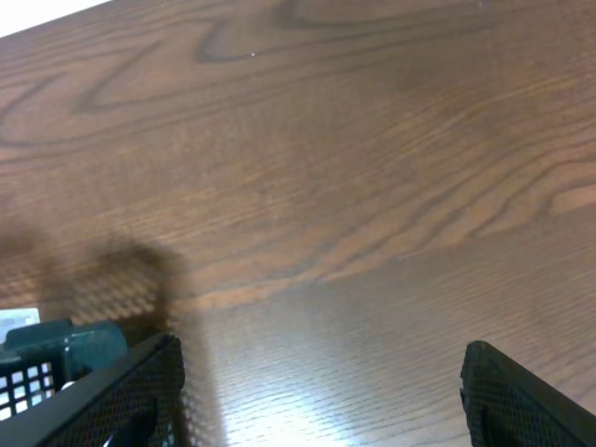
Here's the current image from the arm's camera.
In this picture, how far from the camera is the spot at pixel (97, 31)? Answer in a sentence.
Judging by eye, the spot at pixel (97, 31) is 44.2 centimeters from the camera.
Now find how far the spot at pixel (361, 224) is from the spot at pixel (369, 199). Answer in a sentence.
The spot at pixel (361, 224) lies at a distance from the spot at pixel (369, 199) of about 2.5 centimeters.
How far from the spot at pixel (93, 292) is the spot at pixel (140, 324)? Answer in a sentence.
Taking depth into account, the spot at pixel (140, 324) and the spot at pixel (93, 292) are 6.0 centimeters apart.
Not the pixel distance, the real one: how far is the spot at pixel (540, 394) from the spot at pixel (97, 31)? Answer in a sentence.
Measured point to point, the spot at pixel (540, 394) and the spot at pixel (97, 31) are 51.3 centimeters apart.
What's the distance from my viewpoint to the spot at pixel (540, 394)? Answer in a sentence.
The distance between the lens and the spot at pixel (540, 394) is 6.5 centimeters.
